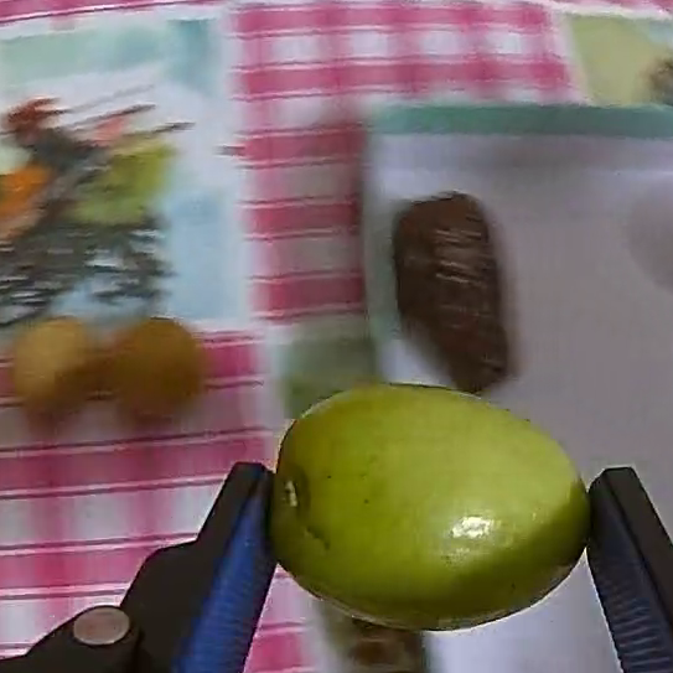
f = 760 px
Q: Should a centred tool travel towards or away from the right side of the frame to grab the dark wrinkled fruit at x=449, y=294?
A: towards
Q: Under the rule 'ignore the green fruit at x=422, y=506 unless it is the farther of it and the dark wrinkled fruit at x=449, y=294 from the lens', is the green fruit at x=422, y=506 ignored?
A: yes
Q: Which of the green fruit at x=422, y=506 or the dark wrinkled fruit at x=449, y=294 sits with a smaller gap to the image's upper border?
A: the dark wrinkled fruit
